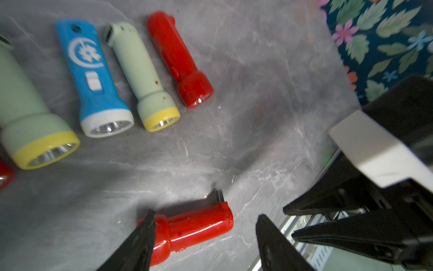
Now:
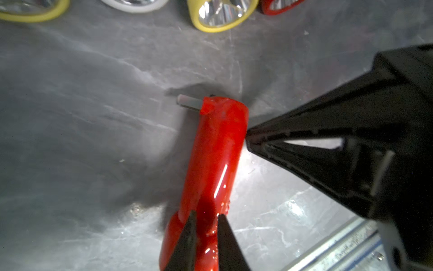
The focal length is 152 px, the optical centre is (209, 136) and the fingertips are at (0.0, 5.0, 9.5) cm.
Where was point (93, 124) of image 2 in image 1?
[98, 205]
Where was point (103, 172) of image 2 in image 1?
[108, 233]
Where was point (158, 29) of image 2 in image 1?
[129, 137]
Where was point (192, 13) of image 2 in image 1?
[147, 129]
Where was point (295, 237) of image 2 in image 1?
[253, 237]
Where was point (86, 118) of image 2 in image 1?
[93, 203]
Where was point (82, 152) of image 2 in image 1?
[93, 224]
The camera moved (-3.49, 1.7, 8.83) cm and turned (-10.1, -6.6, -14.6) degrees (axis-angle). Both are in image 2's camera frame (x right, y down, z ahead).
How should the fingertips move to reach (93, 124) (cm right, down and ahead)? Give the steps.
In image 1: (98, 205)
Lens distortion: small
Without the rotation = (98, 205) rotated by (10.1, 6.6, 14.6) degrees = (118, 147)
Disparity in x = 118 - 93 = 25 px
Pixels from centre = 118 - 209 = -91 px
Depth = (focal length · move right - pixels from centre · move ahead) / disparity = (152 · (-3.49) - (-91) · 8.83) / 25 = (-530.48 - (-803.53)) / 25 = 273.05 / 25 = 10.9 cm
Right of the camera = (x - centre x) · depth / focal length = (93 - 209) · 10.9 / 152 = -8.3 cm
Down from the camera = (y - centre y) · depth / focal length = (124 - 136) · 10.9 / 152 = -0.9 cm
From the fingertips = (right, down, depth) - fingertips = (-8.3, -0.9, 10.9) - (0.0, 5.0, 9.5) = (-8.3, -5.9, 1.4) cm
Between the fingers? no
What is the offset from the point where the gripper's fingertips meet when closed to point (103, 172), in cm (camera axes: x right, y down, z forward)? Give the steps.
In image 1: (108, 233)
Lens distortion: small
Without the rotation = (108, 233) rotated by (10.1, 6.6, 14.6) degrees = (123, 172)
Disparity in x = 123 - 103 = 20 px
Pixels from centre = 123 - 209 = -86 px
Depth = (focal length · move right - pixels from centre · move ahead) / disparity = (152 · (-3.49) - (-86) · 8.83) / 20 = (-530.48 - (-759.38)) / 20 = 228.9 / 20 = 11.4 cm
Right of the camera ≈ -8.0 cm
Down from the camera ≈ 2.5 cm
From the fingertips = (right, down, depth) - fingertips = (-8.0, 2.5, 11.4) - (0.0, 5.0, 9.5) = (-8.0, -2.5, 1.9) cm
Between the fingers? no
